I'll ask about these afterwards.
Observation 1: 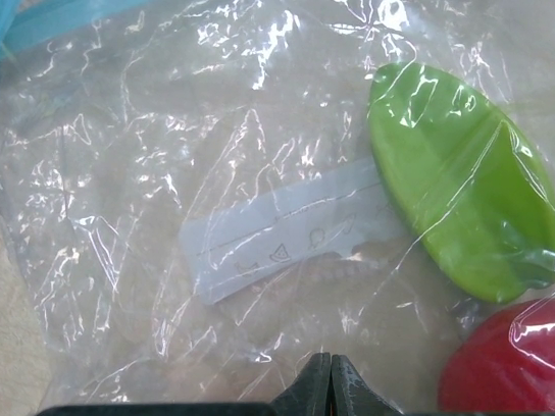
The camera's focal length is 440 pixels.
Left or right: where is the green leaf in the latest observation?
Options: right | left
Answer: right
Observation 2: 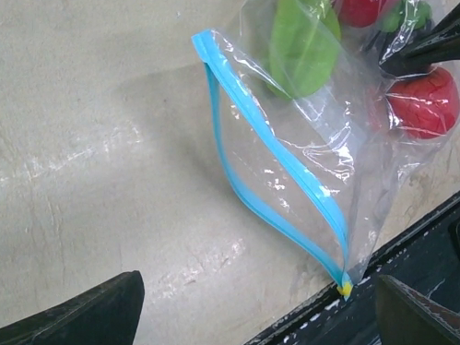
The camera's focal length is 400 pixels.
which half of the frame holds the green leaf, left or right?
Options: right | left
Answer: right
